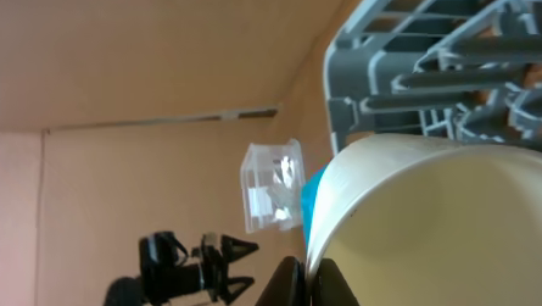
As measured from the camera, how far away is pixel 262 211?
1.02 m

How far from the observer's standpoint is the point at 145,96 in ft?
2.93

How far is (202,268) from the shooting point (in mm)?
803

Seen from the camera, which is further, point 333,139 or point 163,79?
point 163,79

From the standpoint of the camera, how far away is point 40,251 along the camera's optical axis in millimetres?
1115

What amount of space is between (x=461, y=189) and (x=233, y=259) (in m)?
0.71

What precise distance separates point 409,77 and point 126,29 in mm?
468

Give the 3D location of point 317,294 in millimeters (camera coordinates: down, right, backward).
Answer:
(27, 9, -76)

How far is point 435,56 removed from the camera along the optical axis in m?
0.31

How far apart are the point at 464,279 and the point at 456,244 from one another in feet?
0.04

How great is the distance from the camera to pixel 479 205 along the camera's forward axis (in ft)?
0.39

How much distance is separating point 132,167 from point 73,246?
256mm

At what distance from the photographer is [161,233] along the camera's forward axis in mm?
798

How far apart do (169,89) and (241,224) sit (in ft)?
1.73

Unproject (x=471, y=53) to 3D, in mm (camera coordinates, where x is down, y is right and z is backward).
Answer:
(-48, 96, -178)

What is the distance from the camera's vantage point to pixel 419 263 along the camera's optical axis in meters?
0.13

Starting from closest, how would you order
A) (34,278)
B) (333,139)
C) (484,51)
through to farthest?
(484,51), (333,139), (34,278)

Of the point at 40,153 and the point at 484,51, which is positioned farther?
the point at 40,153

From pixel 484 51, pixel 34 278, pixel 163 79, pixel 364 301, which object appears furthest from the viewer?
pixel 34 278

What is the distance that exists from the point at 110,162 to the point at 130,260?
0.925ft

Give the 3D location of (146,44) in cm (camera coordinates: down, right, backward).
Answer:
(-16.9, -19.2, -62.7)

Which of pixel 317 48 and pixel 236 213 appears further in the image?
pixel 236 213

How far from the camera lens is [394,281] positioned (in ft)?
0.44
